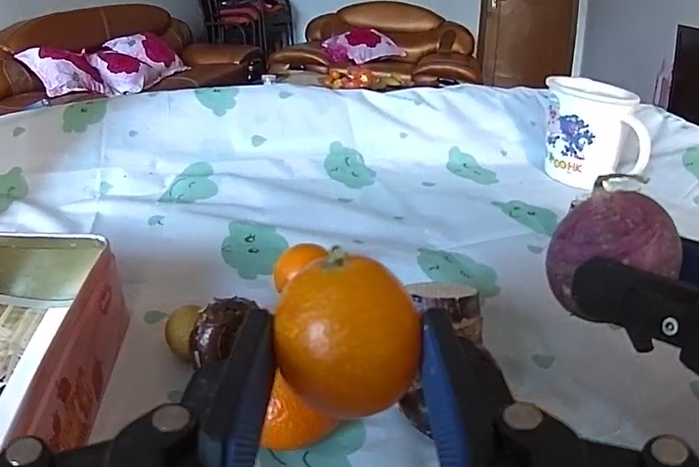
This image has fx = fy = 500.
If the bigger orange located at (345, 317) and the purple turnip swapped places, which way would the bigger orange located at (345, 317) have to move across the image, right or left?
right
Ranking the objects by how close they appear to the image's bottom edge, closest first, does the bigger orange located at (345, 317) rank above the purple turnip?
yes
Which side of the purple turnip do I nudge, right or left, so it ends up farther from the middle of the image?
left
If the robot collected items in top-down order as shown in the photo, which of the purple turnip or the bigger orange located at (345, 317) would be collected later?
the bigger orange
